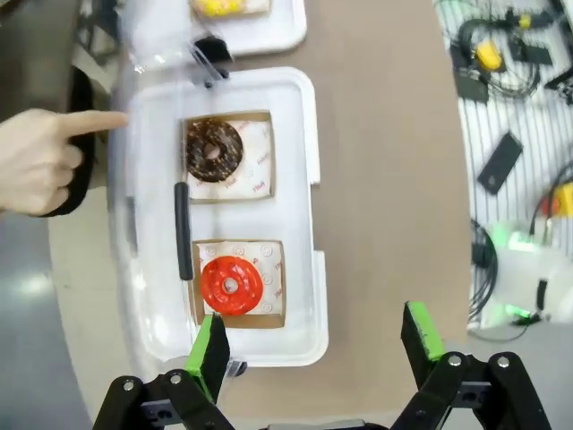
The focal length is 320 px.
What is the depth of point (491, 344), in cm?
60.8
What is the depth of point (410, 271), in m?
0.478
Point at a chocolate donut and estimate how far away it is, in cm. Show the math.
Position in the image: (208, 134)
Opposite edges: (214, 119), (214, 182)
Apparent span = 182 - 119 = 63 px
Real span ≈ 9.3 cm
Distance = focal length · real span / apparent span = 320 · 9.3 / 63 = 47.2 cm
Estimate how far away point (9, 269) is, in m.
1.516
